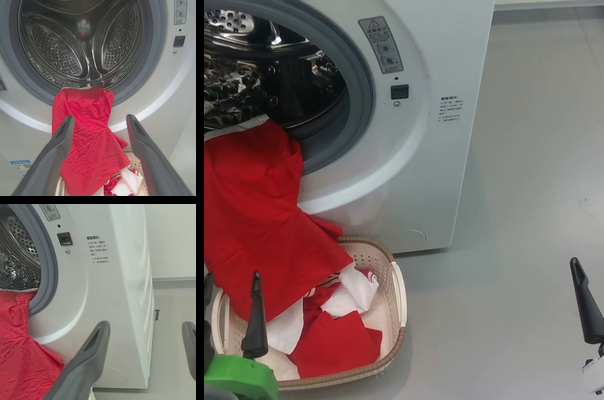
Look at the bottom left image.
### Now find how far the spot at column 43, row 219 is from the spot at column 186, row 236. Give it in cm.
69 centimetres

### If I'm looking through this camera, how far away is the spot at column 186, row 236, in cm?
80 centimetres

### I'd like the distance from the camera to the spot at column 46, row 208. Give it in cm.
31 centimetres

